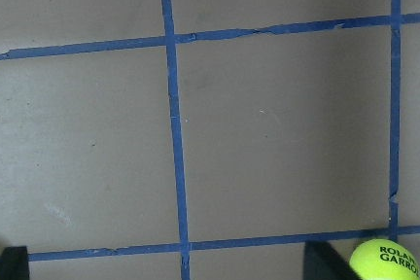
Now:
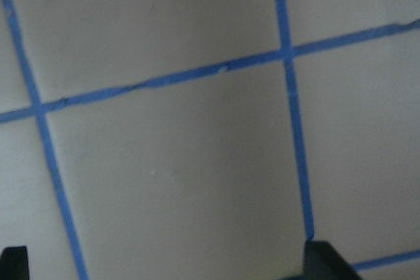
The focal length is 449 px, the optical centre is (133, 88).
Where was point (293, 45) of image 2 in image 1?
[401, 13]
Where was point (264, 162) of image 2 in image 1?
[361, 117]
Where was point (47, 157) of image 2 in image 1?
[169, 84]
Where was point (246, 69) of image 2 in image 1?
[357, 29]
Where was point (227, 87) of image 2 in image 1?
[338, 42]
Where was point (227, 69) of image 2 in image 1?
[342, 27]
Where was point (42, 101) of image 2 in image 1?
[174, 33]
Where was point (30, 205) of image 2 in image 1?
[145, 127]
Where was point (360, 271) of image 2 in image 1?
out of view
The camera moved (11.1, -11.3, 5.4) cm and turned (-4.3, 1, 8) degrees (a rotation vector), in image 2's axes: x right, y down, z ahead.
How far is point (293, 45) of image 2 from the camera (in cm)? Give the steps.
Same point in image 1: (401, 13)
Lens distortion: small
With the camera's turn undone = (401, 13) rotated by (4.3, -1, -8) degrees = (380, -58)
Shift in y = -58 - 45 = -103 px
Pixels from centre = -58 - 88 = -146 px
Depth = (focal length × move down - pixels from centre × move ahead) / shift = (449 × (-11.3) - (-146) × 5.4) / (-103) = (-5073.7 - (-788.4)) / (-103) = -4285.3 / (-103) = 41.6 cm
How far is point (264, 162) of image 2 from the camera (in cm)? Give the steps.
Same point in image 1: (361, 117)
Lens distortion: small
With the camera's turn undone = (361, 117) rotated by (4.3, -1, -8) degrees = (351, 52)
Shift in y = 52 - 162 = -110 px
Pixels from centre = 52 - 88 = -36 px
Depth = (focal length × move down - pixels from centre × move ahead) / shift = (449 × (-11.3) - (-36) × 5.4) / (-110) = (-5073.7 - (-194.4)) / (-110) = -4879.3 / (-110) = 44.4 cm
